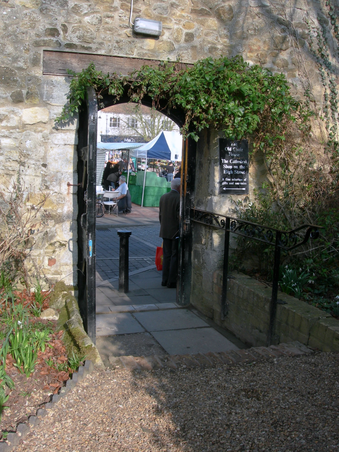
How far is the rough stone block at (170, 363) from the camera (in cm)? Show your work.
Edge pixels: (164, 356), (174, 368)
Actual size ≈ 12.2 cm
Size in pixels = √((174 − 164)² + (368 − 356)²) = 16 px
Focal length ≈ 410 px
Depth = focal length × actual size / size in pixels = 410 × 12.2 / 16 = 312.6 cm
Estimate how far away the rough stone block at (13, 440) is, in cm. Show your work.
Edge pixels: (6, 438), (20, 438)
Actual size ≈ 7.6 cm
Size in pixels = 20 − 6 = 14 px
Depth = focal length × actual size / size in pixels = 410 × 7.6 / 14 = 222.6 cm
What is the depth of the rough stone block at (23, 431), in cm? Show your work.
Edge pixels: (18, 435), (28, 425)
Actual size ≈ 7.6 cm
Size in pixels = √((28 − 18)² + (435 − 425)²) = 14 px
Depth = focal length × actual size / size in pixels = 410 × 7.6 / 14 = 222.6 cm
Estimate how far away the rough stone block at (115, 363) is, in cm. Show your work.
Edge pixels: (108, 357), (124, 368)
Actual size ≈ 15.2 cm
Size in pixels = √((124 − 108)² + (368 − 357)²) = 19 px
Depth = focal length × actual size / size in pixels = 410 × 15.2 / 19 = 328.0 cm
